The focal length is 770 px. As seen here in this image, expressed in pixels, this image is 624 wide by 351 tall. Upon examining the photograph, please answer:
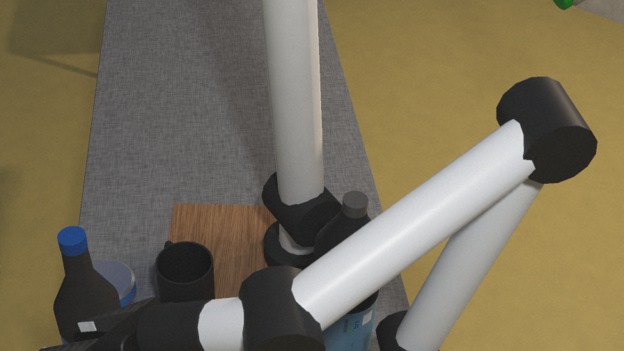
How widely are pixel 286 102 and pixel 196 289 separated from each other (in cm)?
29.0

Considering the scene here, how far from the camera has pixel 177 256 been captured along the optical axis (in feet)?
3.682

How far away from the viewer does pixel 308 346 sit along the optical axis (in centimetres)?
62.5

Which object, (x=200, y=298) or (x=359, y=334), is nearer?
(x=359, y=334)

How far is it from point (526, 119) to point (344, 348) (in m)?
0.461

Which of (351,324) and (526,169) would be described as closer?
(526,169)

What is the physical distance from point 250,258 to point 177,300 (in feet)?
0.615

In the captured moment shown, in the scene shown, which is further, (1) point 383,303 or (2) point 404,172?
(2) point 404,172

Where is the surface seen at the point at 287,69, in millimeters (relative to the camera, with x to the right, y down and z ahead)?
(-29, -129, 949)

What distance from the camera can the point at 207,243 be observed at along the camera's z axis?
49.32 inches

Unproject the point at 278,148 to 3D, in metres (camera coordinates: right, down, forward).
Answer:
(-0.045, -0.037, 1.060)

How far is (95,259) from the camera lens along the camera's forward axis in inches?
47.87

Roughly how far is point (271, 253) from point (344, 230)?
31.4cm

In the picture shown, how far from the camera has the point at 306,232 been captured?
113.7cm

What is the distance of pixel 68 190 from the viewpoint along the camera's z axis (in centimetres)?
263.0

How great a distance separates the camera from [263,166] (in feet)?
4.596

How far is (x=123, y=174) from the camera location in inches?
53.76
